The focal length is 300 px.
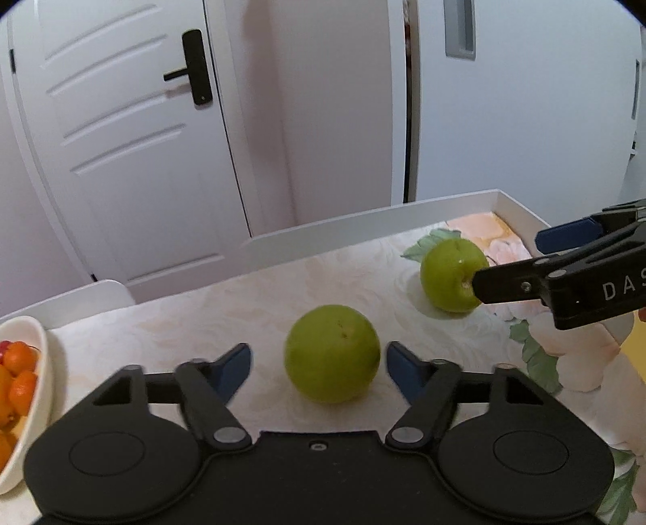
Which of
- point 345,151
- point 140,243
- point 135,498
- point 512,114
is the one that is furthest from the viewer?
point 140,243

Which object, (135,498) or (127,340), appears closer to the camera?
(135,498)

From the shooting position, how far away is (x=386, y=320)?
20.9 cm

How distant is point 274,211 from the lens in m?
1.177

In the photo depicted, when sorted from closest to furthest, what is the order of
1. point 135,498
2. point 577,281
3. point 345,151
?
point 135,498 → point 577,281 → point 345,151

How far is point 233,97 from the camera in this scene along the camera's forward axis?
0.845 m

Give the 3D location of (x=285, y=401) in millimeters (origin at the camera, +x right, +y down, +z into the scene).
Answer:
(-20, 73, 169)

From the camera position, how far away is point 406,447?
0.056 m

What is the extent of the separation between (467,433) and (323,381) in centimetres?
9.2

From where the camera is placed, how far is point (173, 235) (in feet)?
3.613

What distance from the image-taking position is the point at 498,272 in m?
0.128

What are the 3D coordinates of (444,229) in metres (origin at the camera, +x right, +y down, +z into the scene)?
(0.120, -0.048, 0.273)

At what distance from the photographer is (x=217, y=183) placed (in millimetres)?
1029

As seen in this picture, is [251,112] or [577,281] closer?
[577,281]

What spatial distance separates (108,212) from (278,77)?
0.799 metres

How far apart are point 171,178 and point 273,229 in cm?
47.1

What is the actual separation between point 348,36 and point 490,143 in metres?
0.229

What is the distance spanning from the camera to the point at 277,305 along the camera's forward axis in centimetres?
22.8

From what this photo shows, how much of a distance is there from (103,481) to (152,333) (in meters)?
0.200

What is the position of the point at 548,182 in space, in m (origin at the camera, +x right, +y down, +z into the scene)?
(0.408, -0.173, 0.401)

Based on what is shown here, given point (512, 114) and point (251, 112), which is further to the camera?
point (251, 112)

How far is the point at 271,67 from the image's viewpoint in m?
0.810

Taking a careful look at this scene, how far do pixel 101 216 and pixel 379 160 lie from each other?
1107 mm
